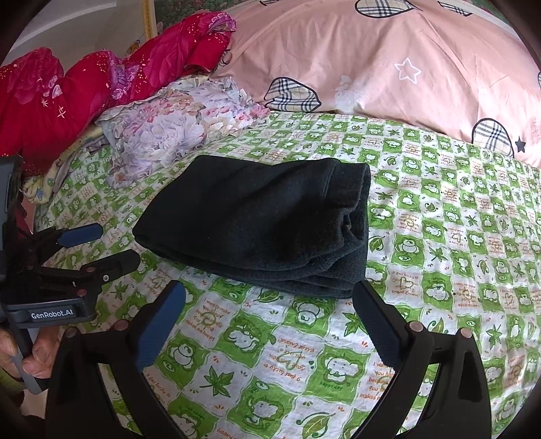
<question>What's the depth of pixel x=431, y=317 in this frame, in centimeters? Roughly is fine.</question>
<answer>Pixel x=431, y=317 sits about 13 cm away.</answer>
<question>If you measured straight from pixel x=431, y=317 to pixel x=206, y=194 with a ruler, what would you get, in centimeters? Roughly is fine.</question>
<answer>They're about 26 cm apart.</answer>
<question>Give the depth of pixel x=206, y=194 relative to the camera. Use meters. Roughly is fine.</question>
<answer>Somewhere near 0.22 m.</answer>
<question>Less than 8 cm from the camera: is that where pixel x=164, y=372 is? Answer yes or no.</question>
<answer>No.</answer>
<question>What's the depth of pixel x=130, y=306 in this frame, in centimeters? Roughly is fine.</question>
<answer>Estimated at 18 cm.</answer>
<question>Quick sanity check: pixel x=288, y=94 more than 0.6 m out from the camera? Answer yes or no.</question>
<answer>No.</answer>
